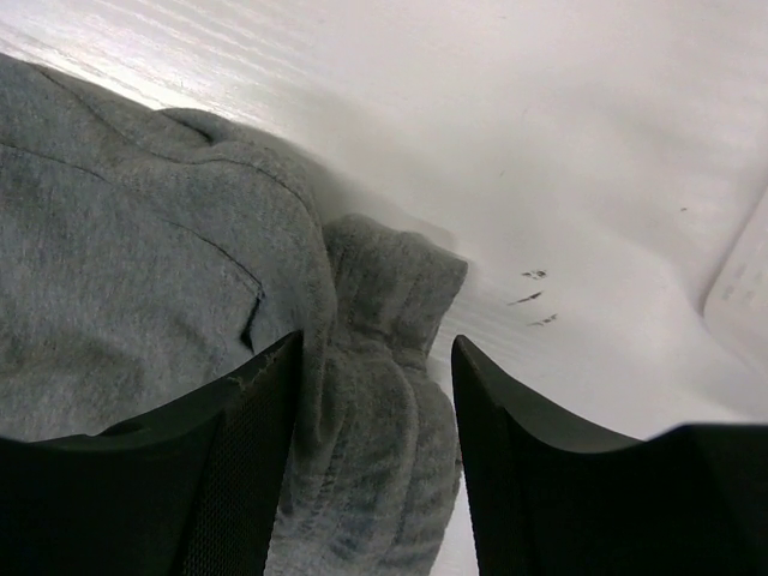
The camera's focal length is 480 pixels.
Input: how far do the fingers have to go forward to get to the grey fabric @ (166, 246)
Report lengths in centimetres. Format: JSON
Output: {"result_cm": 3.9}
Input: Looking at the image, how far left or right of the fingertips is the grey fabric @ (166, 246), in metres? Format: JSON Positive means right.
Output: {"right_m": -0.072}
